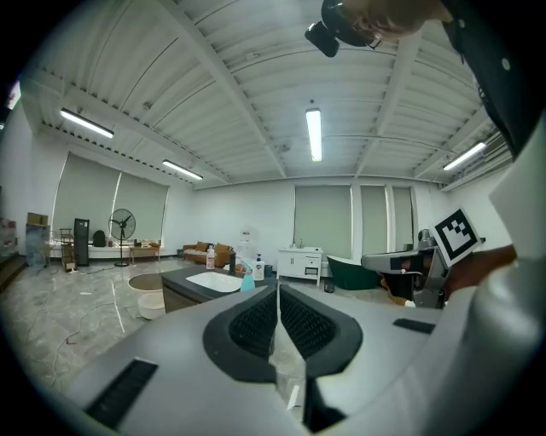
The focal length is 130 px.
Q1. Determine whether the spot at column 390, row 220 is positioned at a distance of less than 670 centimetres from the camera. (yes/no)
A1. Yes

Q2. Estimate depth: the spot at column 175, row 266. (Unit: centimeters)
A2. 300 centimetres

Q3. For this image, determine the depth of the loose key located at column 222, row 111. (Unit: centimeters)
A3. Loose key not found

